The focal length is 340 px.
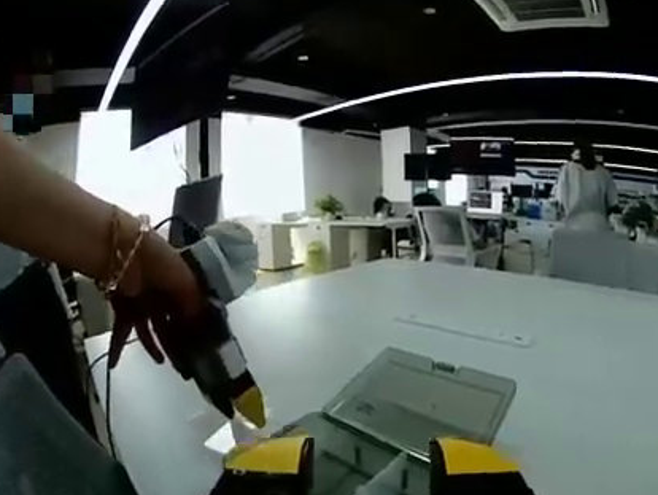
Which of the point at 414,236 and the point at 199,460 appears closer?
the point at 199,460

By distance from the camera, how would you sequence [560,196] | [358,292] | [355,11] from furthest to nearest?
[355,11]
[560,196]
[358,292]

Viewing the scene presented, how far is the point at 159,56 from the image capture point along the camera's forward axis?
0.907 m

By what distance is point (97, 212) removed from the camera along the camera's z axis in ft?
0.715

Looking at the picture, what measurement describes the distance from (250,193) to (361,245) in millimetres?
1848

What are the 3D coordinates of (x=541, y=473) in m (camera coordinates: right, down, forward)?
(0.197, 0.206, 0.212)

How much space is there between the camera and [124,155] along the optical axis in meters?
3.462

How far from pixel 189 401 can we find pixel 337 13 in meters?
3.176

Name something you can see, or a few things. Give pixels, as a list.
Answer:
- clear box (401, 460)

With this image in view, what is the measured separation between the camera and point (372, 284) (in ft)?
3.335

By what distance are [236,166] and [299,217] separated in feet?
4.104

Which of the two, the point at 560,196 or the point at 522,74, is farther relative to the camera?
the point at 522,74

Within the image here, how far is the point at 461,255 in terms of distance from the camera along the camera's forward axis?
2.243 meters

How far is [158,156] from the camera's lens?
379.2cm

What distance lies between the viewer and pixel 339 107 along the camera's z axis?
489.2cm

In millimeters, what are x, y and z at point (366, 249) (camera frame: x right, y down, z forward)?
(506, 20, 4524)

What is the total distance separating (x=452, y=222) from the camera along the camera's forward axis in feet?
7.263

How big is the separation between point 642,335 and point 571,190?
184.3cm
